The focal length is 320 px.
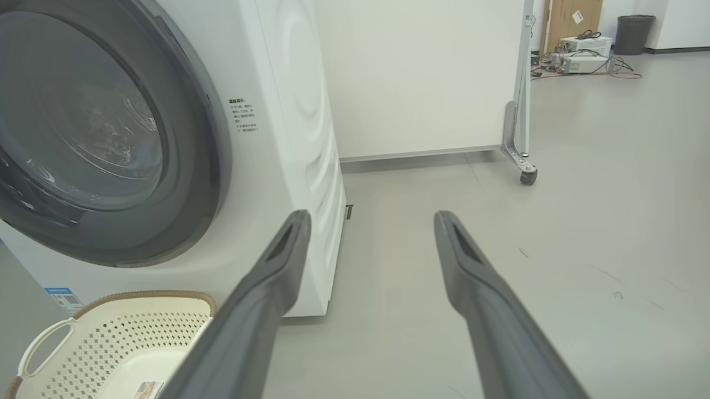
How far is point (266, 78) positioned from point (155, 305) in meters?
0.494

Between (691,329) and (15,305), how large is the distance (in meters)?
1.553

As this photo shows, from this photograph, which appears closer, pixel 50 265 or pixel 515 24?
pixel 50 265

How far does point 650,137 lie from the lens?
3.714 feet

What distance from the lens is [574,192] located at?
0.915m

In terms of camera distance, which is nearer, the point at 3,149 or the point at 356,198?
the point at 3,149

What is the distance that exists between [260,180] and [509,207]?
722 mm

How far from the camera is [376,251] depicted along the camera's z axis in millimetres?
833

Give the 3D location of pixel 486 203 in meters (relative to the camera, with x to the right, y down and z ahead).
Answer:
(0.387, 0.014, 0.944)

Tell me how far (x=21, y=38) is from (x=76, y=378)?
555 mm

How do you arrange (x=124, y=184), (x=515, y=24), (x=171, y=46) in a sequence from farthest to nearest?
(x=515, y=24) > (x=124, y=184) > (x=171, y=46)

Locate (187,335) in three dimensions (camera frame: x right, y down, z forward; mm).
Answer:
(-335, 272, 626)

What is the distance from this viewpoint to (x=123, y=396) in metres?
0.570

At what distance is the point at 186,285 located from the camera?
623 millimetres

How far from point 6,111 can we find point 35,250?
12.56 inches

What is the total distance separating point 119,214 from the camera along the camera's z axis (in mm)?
484

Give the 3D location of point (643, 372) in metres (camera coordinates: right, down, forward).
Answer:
(0.444, 0.267, 0.455)

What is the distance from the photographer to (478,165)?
3.832 ft

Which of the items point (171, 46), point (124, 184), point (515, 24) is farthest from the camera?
point (515, 24)

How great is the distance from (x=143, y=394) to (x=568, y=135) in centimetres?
155.2

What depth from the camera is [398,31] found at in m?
1.002

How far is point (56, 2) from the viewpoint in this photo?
13.55 inches

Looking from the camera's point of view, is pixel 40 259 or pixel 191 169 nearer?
pixel 191 169
